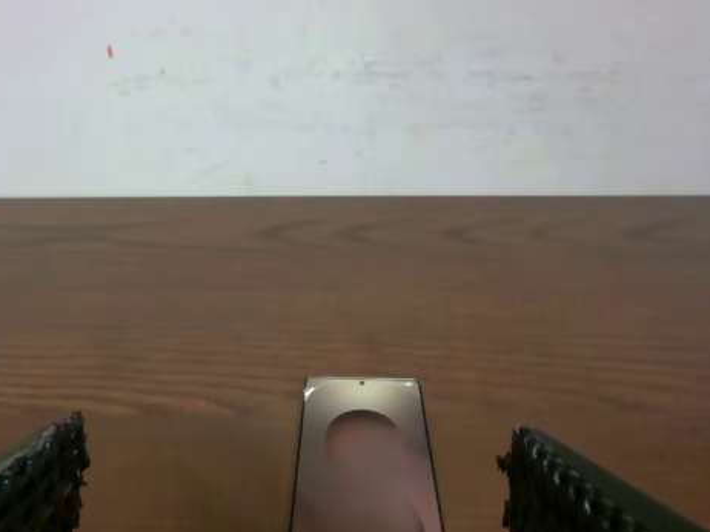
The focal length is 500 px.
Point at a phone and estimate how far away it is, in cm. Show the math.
Pixel: (366, 492)
Endpoints: (297, 465), (432, 465)
Apparent span = 432 - 297 = 135 px
Actual span: about 7.8 cm
Depth = focal length * actual span / apparent span = 500 * 7.8 / 135 = 28.9 cm
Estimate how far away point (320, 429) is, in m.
0.305
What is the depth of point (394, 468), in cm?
28.2
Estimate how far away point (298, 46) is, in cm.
52.7
